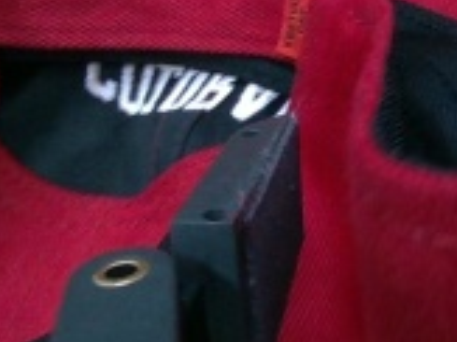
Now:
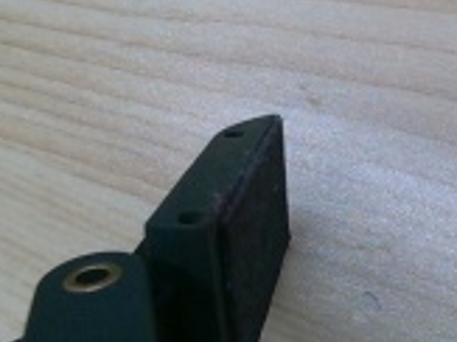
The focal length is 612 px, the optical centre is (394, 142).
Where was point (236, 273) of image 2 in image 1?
on the gripper
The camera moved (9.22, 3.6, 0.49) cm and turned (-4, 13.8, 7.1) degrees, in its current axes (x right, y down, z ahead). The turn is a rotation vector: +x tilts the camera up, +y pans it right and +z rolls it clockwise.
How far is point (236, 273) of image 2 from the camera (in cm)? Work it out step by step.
In image 1: it moves with the camera, so can't triangulate
Depth by eye: about 7.1 cm
